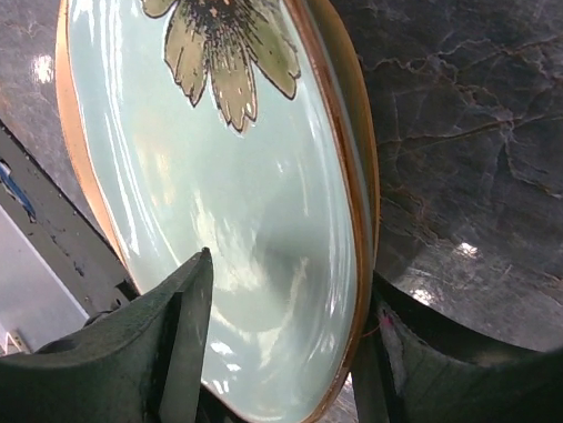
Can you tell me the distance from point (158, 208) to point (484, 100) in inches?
5.76

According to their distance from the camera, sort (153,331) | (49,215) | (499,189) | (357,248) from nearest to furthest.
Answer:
1. (153,331)
2. (357,248)
3. (499,189)
4. (49,215)

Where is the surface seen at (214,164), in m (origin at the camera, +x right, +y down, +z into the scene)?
(-0.026, -0.018, 0.171)

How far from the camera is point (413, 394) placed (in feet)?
0.229

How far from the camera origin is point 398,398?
0.079 meters

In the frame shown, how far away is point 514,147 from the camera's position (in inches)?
4.96

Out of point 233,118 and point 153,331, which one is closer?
point 153,331

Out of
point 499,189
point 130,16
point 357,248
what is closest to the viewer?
point 357,248

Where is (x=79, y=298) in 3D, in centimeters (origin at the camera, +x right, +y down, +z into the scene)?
(-19.1, 8.2, 40.9)

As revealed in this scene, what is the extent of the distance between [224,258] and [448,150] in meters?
0.096

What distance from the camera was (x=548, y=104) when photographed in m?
0.117

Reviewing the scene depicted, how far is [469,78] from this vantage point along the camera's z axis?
127 mm

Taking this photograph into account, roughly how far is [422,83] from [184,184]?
0.346 feet

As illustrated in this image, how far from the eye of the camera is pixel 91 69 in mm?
190

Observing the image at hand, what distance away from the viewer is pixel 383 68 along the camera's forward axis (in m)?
0.143

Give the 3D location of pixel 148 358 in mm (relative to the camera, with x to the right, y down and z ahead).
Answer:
(-24, 27, 79)

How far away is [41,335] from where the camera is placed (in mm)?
569

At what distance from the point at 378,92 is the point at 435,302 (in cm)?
8.1

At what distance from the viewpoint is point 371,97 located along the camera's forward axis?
149 millimetres

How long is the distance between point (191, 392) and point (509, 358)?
8.2cm

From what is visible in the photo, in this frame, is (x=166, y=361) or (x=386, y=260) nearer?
(x=166, y=361)

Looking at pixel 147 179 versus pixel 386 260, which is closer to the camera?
pixel 386 260

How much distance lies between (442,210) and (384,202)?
2.2 centimetres
